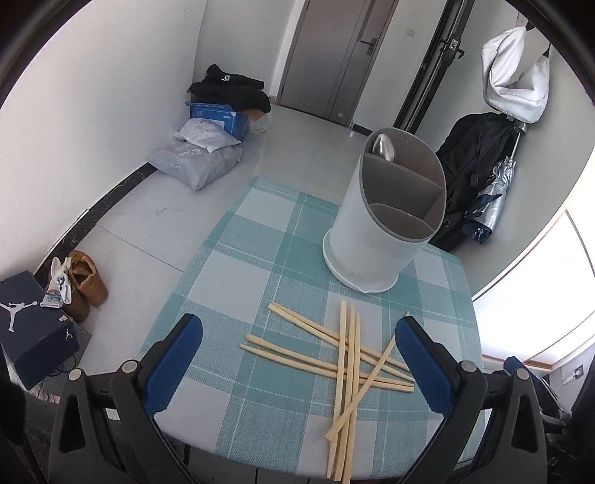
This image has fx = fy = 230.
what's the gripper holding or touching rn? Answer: Nothing, there's no object between the fingers.
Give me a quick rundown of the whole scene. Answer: A table with a teal and white checked cloth has several loose wooden chopsticks on it and a white divided holder behind them. Around it is a tiled room with bags and a blue box by the left wall, brown shoes and a dark box at lower left, and a black backpack hanging on the right. A grey door is at the back.
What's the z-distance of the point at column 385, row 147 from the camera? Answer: 229mm
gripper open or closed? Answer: It's open, with the two blue pads wide apart.
